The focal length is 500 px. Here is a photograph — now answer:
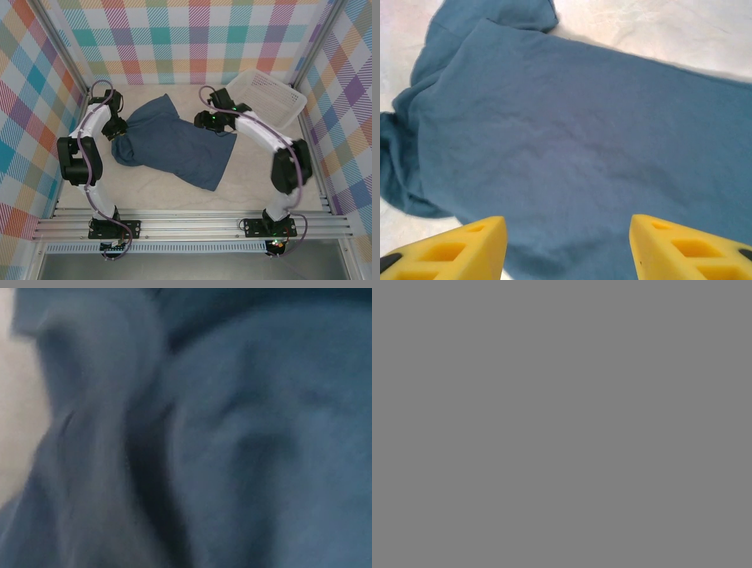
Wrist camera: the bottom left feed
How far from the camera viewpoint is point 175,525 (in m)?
0.157

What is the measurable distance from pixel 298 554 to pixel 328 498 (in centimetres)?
2.1

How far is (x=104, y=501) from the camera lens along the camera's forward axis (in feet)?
0.450

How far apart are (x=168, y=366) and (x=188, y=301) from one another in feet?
0.071

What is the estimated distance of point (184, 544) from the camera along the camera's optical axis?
15.9cm

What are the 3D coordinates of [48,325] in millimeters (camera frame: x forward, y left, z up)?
(152, 42, 32)

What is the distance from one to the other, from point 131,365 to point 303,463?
6.3cm

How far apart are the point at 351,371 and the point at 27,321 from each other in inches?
4.11

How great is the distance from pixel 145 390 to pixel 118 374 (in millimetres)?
11

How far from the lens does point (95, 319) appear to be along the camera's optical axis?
147mm

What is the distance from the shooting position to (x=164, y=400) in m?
0.159

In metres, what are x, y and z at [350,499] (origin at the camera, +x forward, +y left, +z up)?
(0.172, -0.053, -0.024)

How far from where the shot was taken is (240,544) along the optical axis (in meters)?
0.171

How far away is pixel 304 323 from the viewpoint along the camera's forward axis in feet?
0.539

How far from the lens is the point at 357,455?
0.561 ft

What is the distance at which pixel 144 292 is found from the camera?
156 mm

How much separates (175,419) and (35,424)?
0.050 metres

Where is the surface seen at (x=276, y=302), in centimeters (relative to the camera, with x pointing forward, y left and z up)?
(16.4, -2.7, 3.8)
